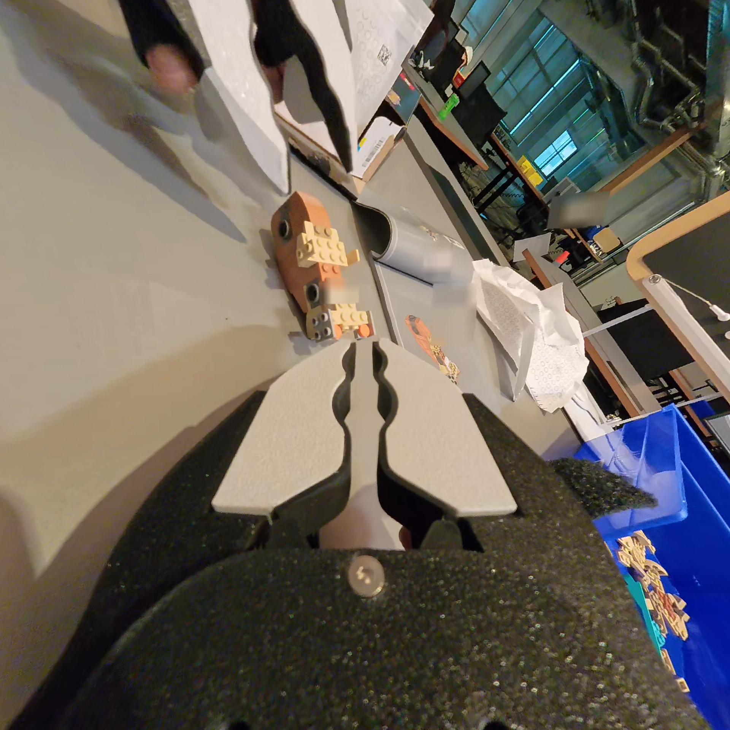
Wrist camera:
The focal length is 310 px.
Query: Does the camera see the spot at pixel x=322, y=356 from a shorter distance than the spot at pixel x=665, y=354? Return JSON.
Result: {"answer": true}
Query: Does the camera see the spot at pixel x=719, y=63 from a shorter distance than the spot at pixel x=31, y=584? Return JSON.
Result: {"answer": false}
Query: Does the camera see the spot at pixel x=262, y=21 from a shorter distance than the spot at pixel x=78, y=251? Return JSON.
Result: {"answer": false}
